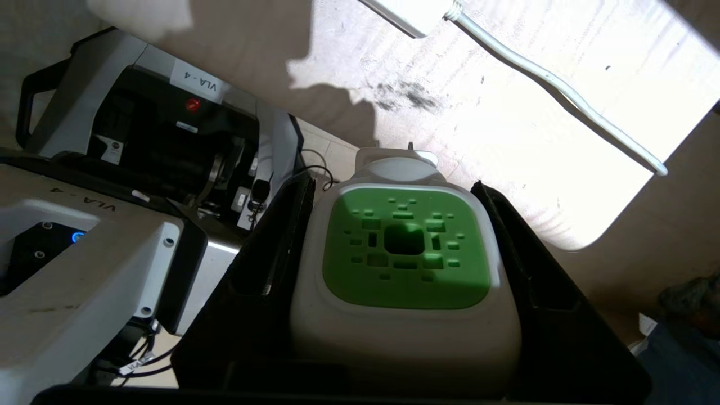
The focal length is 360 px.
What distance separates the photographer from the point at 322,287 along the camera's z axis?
7.5 cm

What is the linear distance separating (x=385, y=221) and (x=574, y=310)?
44mm

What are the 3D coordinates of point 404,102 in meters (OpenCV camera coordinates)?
(0.033, -0.080, 0.283)

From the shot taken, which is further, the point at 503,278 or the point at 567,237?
the point at 567,237

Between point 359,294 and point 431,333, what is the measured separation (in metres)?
0.016

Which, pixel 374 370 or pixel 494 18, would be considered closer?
pixel 374 370

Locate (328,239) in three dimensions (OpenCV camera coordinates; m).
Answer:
(-0.008, 0.008, 0.084)

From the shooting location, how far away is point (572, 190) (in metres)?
0.328

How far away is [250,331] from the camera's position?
0.068 m

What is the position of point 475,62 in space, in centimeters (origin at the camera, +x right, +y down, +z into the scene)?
(8.8, -10.9, 27.8)

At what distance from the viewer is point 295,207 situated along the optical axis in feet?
0.329

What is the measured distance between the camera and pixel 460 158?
0.305 metres

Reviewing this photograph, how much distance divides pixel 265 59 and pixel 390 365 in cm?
24.8

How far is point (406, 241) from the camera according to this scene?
0.089 metres

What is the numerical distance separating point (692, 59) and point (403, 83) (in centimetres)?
24.4

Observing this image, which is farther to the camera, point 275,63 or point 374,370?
point 275,63

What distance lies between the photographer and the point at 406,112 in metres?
0.286

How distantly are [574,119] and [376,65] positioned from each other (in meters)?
0.175

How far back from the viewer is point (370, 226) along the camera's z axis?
0.292 feet

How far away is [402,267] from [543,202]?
295 millimetres

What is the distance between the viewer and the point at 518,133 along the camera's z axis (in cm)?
30.3
